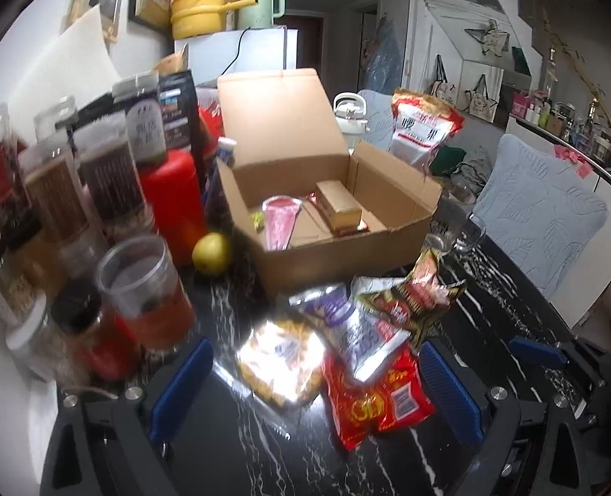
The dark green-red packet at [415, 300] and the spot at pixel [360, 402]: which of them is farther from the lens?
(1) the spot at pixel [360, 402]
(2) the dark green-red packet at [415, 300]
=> 2
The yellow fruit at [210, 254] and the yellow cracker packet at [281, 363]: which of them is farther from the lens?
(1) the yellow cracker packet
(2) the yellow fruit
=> 2
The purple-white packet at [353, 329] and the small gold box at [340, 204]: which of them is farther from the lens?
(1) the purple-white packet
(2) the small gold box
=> 2
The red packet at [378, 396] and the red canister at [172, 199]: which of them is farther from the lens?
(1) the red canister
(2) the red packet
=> 1
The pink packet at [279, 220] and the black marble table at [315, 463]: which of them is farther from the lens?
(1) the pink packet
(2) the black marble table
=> 1
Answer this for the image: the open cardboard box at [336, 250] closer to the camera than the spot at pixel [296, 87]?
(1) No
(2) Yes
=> 2
